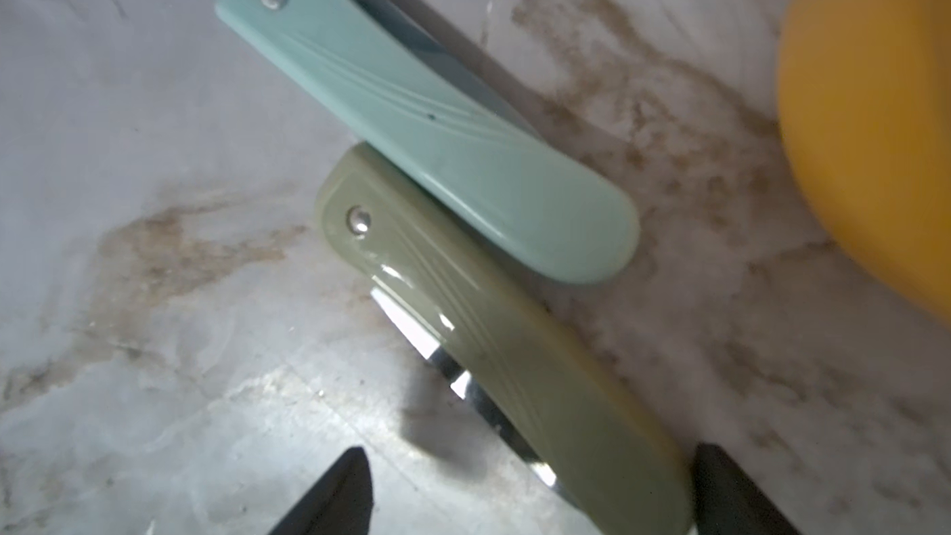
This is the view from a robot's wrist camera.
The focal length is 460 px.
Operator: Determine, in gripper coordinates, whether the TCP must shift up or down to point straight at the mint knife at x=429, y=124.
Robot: up
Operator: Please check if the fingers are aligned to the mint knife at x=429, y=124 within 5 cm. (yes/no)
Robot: No
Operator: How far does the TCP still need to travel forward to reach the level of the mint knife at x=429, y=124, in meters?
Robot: 0.025
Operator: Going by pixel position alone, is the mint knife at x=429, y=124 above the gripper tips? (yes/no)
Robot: Yes
